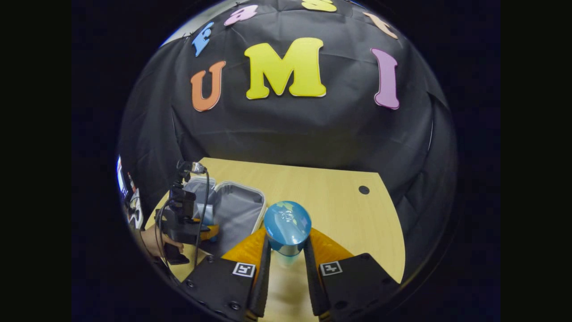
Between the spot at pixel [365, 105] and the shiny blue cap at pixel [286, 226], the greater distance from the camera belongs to the spot at pixel [365, 105].
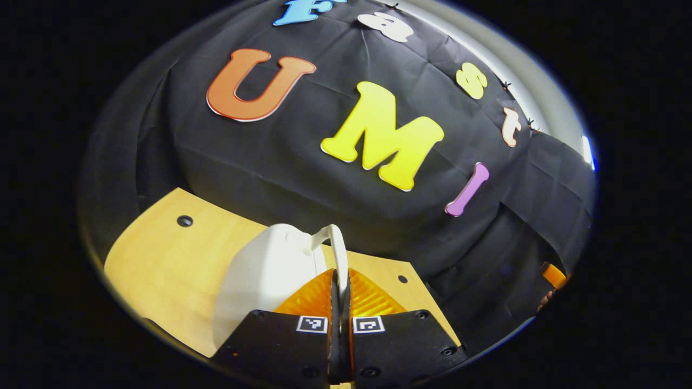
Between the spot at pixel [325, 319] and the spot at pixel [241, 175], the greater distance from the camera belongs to the spot at pixel [241, 175].
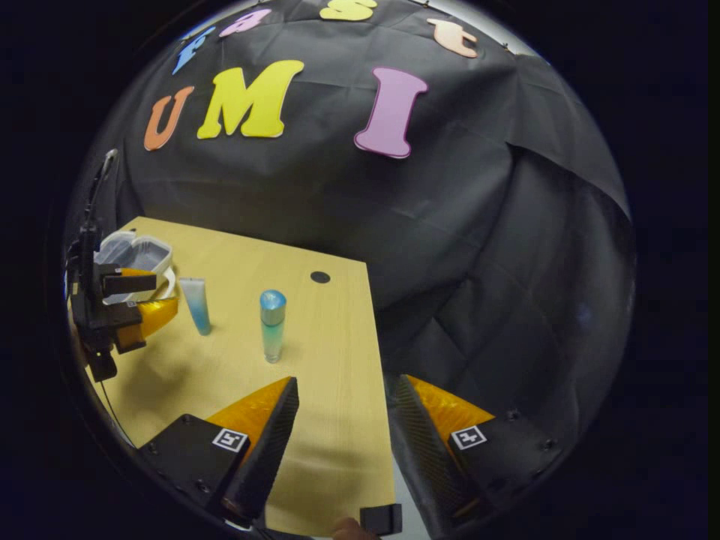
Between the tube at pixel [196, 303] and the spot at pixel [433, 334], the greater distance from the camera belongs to the spot at pixel [433, 334].
